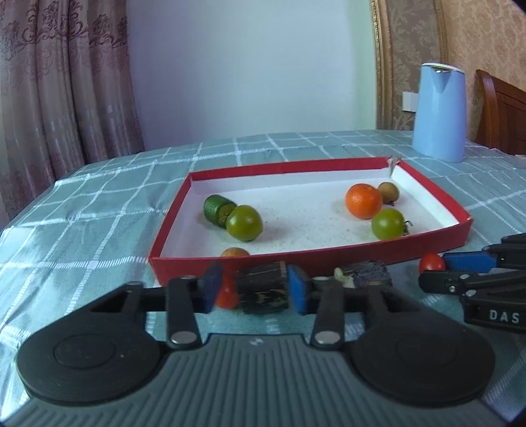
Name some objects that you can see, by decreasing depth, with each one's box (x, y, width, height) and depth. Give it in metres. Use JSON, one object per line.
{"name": "light blue kettle", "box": [413, 63, 53, 99], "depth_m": 0.435}
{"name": "small brown fruit", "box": [377, 182, 23, 22], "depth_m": 0.278}
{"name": "red and white box", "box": [149, 157, 324, 128], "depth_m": 0.262}
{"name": "cucumber piece", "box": [203, 195, 34, 33], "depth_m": 0.251}
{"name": "green tomato", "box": [226, 205, 37, 36], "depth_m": 0.230}
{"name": "green tomato", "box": [371, 208, 34, 32], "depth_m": 0.210}
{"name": "small brown fruit", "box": [220, 247, 30, 10], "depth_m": 0.186}

